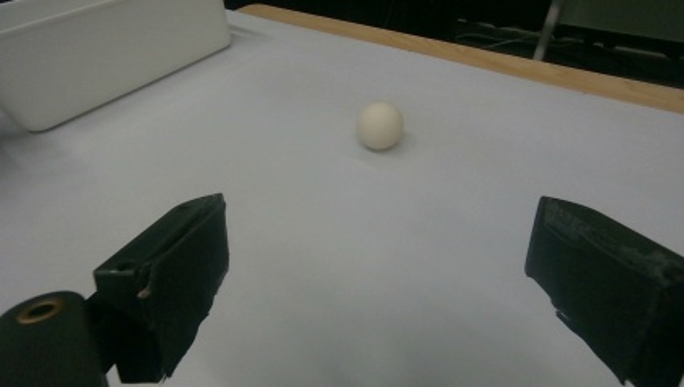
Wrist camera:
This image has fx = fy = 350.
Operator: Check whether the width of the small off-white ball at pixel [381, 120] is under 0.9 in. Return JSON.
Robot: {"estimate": false}
